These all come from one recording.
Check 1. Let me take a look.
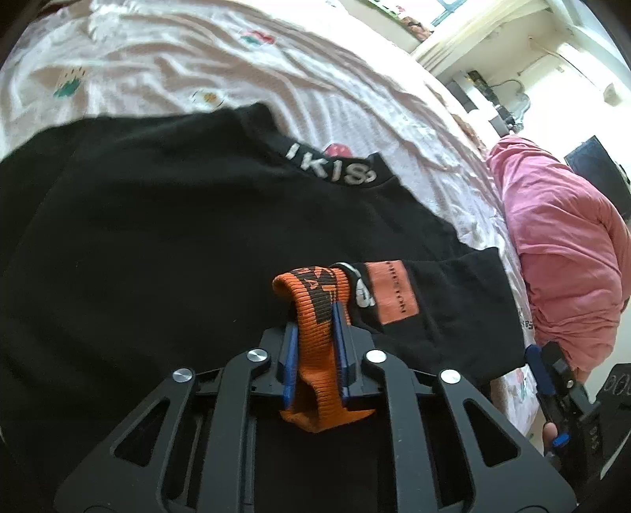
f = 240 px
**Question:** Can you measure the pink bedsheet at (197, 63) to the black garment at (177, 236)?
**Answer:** 0.194 metres

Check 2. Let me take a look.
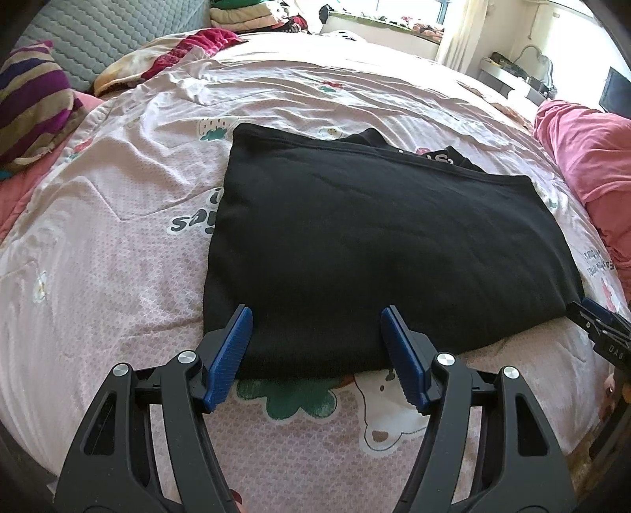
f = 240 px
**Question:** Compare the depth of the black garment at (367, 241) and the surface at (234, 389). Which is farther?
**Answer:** the black garment at (367, 241)

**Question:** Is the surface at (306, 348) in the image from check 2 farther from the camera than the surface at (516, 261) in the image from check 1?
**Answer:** nope

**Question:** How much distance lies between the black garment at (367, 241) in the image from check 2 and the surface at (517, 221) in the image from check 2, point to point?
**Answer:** 0.200 metres

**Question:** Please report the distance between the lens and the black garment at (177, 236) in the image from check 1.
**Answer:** 0.108 metres

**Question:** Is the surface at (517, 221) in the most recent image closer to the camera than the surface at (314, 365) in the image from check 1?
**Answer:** nope

